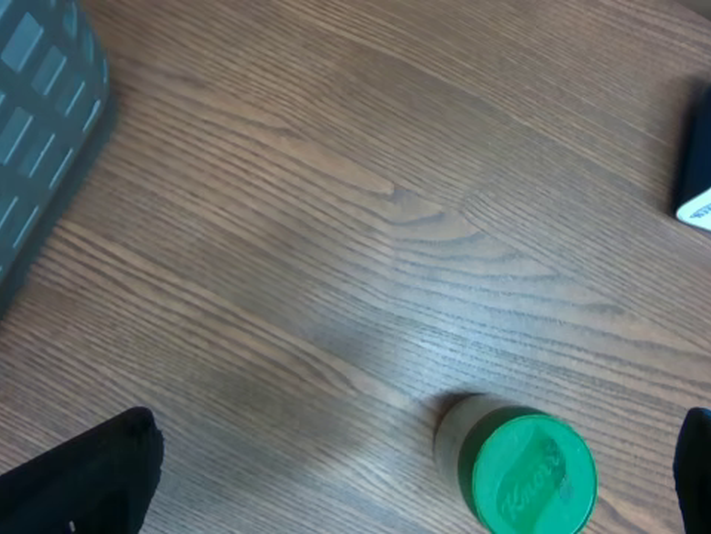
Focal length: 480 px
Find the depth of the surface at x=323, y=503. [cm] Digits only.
30.2

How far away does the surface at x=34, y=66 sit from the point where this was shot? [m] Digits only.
0.223

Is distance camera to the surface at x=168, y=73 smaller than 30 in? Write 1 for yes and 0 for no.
1

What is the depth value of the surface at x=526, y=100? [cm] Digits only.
35.0

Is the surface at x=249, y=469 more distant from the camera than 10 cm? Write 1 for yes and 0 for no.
1

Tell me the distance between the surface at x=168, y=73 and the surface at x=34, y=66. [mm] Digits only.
123

